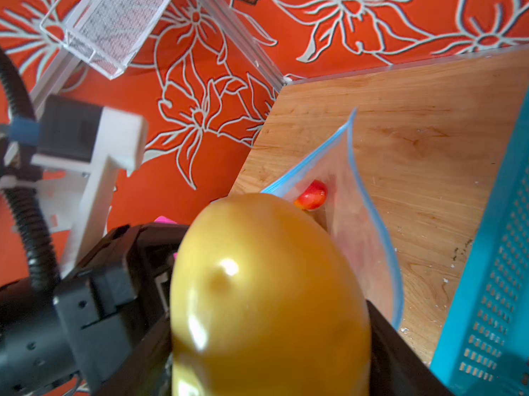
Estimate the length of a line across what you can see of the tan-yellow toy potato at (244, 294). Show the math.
Real span: about 5.9 cm
Opposite edges: (170, 294), (362, 294)
Apparent span = 362 - 170 = 192 px
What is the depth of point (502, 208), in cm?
20.2
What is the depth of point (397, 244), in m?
0.339
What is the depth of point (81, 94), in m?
0.483
